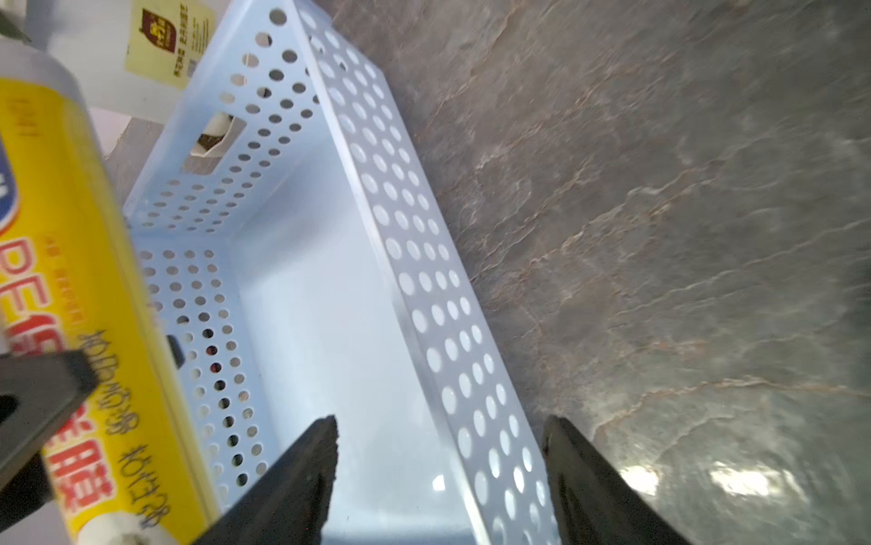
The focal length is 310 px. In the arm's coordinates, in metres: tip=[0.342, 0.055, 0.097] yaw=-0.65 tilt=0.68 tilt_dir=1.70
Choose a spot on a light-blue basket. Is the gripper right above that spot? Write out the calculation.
Light-blue basket: at (425, 291)
Where the gripper would land: (463, 415)
Gap right in the image ~ -0.022 m
Gap up in the image ~ 0.041 m
Image right, in the arm's axes = (cos(yaw), sin(yaw)) = (cos(-0.65), sin(-0.65)) = (0.796, -0.605)
Image up, in the arm's axes = (-sin(yaw), cos(yaw)) = (0.605, 0.796)
Move = gap right * image right + gap up * image up = -0.022 * (0.796, -0.605) + 0.041 * (0.605, 0.796) = (0.007, 0.046) m
Goal = tip + move = (0.342, 0.055) + (0.007, 0.046) = (0.349, 0.101) m
Length of the move = sqrt(0.007**2 + 0.046**2) = 0.047 m
Lined up (within 0.02 m)? 0.047 >= 0.02, so no
